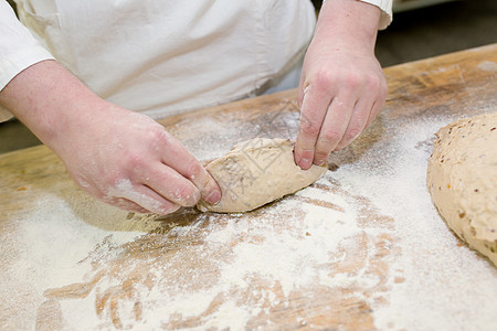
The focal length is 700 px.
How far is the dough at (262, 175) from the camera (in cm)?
68.1
